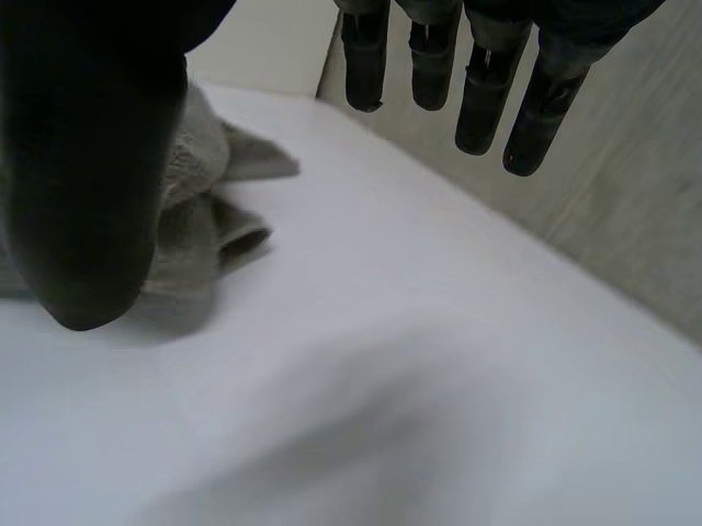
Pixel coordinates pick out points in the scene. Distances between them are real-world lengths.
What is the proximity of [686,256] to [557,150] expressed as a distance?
0.198 meters

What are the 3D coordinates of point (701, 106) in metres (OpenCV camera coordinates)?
(0.382, -0.165, 0.462)

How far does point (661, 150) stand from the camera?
0.493 meters

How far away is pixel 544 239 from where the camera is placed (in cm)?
60.9

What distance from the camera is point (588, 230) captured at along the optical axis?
56.5 centimetres

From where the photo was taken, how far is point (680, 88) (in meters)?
0.472

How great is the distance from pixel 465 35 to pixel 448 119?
12.3cm

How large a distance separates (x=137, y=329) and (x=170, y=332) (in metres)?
0.020

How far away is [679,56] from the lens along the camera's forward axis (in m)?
0.468

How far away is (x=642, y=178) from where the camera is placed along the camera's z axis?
511 millimetres

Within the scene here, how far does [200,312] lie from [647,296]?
52.2cm

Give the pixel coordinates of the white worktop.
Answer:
[439,362]

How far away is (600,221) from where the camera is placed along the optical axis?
0.553 meters

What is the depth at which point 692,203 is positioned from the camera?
479 millimetres

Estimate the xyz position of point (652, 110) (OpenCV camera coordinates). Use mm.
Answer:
(351, -172, 493)
